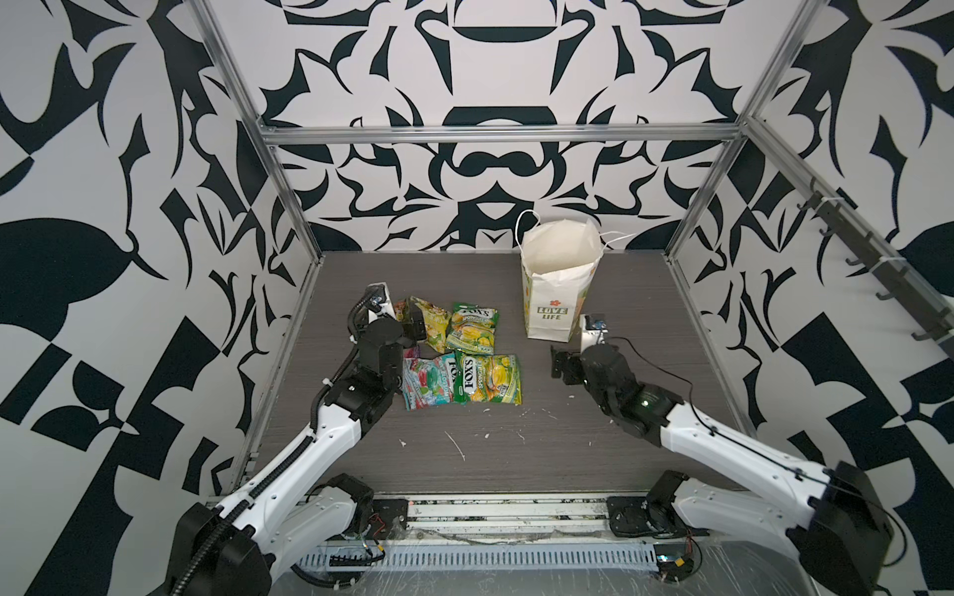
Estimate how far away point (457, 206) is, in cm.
115.0
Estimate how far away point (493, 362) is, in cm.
94.7
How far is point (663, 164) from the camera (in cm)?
103.7
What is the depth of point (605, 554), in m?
0.719
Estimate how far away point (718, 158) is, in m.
1.006
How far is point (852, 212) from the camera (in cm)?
67.3
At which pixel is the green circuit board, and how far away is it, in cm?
(672, 559), 71.9 cm
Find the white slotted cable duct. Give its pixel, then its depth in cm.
(543, 555), 71.7 cm
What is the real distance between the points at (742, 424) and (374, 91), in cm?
119.7
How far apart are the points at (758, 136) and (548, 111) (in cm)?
48.2
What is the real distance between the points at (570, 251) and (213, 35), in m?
0.936
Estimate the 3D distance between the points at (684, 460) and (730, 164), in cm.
82.6
